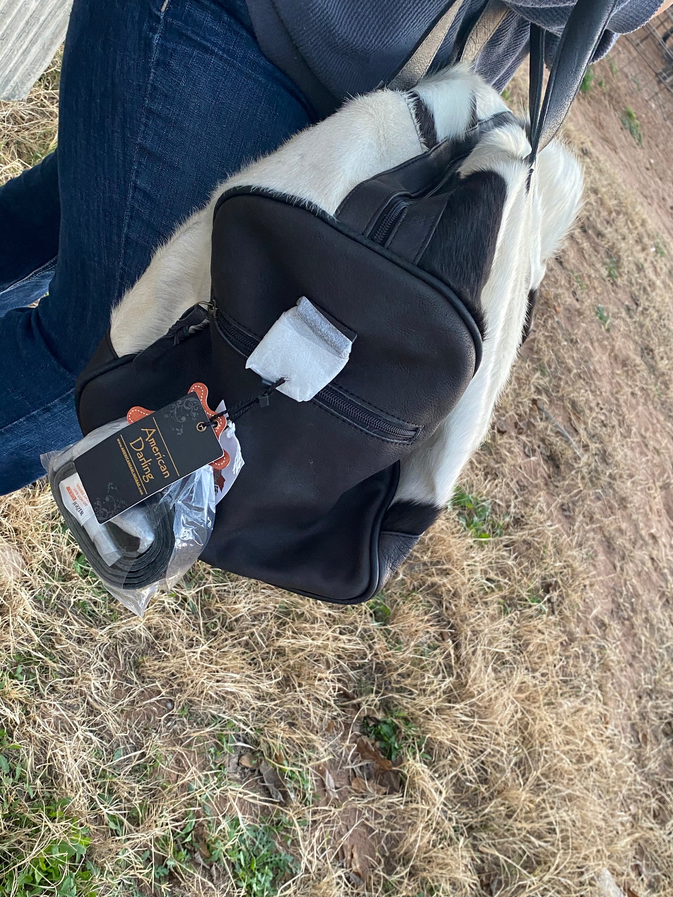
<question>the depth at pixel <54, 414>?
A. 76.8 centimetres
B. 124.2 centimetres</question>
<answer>A</answer>
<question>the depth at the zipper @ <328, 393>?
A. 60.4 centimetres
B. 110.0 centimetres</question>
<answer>A</answer>
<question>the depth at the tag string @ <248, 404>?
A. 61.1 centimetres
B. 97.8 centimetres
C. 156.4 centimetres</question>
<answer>A</answer>
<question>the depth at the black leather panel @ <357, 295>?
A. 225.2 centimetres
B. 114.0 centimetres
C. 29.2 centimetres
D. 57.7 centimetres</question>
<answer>D</answer>
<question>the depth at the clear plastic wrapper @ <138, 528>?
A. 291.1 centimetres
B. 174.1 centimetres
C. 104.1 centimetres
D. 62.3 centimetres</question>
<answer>D</answer>
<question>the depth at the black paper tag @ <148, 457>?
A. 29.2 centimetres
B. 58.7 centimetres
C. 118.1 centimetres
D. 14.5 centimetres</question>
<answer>B</answer>
